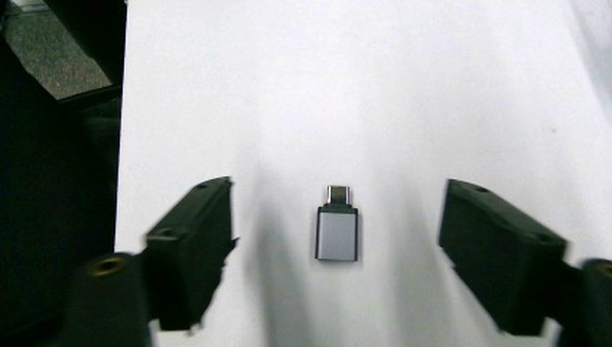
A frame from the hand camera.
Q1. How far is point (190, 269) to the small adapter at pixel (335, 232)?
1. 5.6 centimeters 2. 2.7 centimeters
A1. 1

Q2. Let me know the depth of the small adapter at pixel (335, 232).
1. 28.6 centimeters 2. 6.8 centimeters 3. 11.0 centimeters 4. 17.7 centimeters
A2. 3

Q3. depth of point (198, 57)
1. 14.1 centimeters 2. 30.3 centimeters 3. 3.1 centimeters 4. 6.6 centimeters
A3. 1

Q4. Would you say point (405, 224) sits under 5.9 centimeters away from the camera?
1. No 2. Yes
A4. 1

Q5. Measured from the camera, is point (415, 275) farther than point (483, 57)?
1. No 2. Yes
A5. 1

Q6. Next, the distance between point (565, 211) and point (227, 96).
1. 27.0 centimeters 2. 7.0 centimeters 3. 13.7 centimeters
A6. 3

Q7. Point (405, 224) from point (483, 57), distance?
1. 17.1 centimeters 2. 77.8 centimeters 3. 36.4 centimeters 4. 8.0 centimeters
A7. 4

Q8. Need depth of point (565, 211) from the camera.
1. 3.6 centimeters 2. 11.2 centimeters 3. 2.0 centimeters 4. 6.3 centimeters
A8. 2

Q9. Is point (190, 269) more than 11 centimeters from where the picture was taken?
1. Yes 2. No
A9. 2

